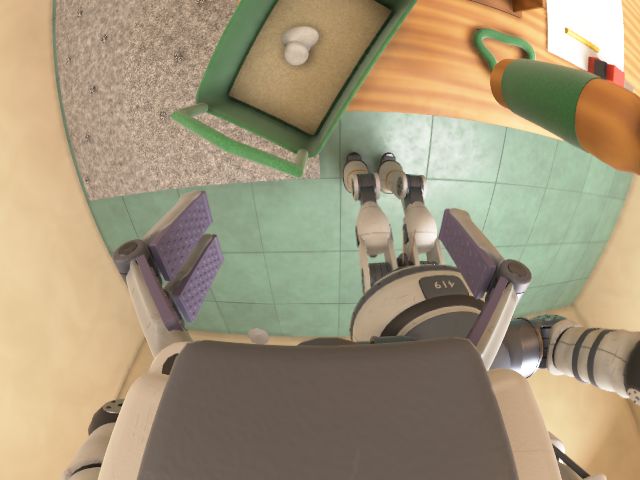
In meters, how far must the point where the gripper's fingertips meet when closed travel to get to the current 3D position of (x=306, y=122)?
0.36

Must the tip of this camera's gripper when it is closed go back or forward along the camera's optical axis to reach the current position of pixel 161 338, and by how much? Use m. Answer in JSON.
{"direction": "back", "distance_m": 0.079}

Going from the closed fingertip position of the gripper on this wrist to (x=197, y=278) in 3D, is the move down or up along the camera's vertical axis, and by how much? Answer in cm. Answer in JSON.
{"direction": "down", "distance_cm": 2.6}

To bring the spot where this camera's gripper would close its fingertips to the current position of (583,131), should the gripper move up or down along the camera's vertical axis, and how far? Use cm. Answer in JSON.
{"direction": "up", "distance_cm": 9.1}

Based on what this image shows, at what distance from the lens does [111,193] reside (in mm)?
1302

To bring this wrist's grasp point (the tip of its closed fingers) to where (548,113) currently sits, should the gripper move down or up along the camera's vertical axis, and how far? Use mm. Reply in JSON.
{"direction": "up", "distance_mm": 124}

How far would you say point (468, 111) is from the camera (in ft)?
1.37

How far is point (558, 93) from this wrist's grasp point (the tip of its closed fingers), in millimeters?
266

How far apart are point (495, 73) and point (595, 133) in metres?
0.19

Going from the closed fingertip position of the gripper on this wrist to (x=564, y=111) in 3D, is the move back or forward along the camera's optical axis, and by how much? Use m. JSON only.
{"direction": "forward", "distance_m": 0.020}

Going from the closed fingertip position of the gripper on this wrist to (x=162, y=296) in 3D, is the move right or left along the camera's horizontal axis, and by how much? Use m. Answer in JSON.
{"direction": "left", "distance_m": 0.047}

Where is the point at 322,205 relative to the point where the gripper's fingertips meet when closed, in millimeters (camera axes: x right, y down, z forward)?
(9, -172, 1232)

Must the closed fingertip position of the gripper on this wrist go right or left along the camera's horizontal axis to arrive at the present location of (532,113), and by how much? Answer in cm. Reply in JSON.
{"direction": "right", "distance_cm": 24.2}

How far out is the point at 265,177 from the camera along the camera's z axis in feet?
4.17

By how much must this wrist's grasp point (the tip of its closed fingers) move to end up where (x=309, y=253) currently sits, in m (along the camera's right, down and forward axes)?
(-0.065, 0.087, 1.409)

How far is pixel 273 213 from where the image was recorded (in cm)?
139.5

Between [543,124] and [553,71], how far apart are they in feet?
0.21

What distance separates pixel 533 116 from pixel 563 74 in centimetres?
7.2

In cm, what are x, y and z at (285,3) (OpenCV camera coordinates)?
(-5.7, -39.3, 31.2)

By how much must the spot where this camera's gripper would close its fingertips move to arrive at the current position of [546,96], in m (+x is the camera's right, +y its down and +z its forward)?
(0.230, -0.140, 0.039)
